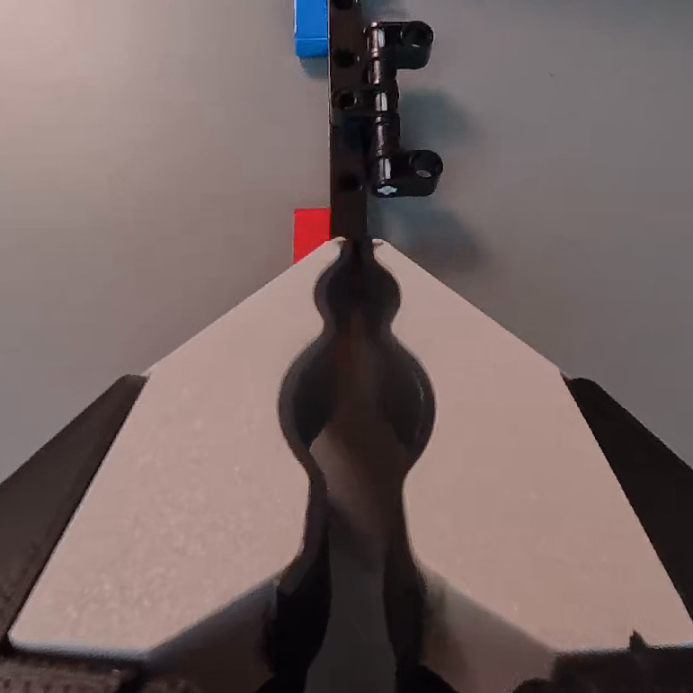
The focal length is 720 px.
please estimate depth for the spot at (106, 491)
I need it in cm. The camera sees the spot at (106, 491) at a depth of 8.1 cm.
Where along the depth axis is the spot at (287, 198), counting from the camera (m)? The spot at (287, 198) has a depth from the camera of 0.167 m.
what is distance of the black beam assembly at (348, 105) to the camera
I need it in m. The black beam assembly at (348, 105) lies at roughly 0.158 m from the camera.
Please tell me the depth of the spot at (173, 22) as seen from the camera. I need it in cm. The range from the camera to the spot at (173, 22) is 17.8 cm.
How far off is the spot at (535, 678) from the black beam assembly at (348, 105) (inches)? Going straight from the black beam assembly at (348, 105) to the spot at (535, 678) covers 4.9 in.
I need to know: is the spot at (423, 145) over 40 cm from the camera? no
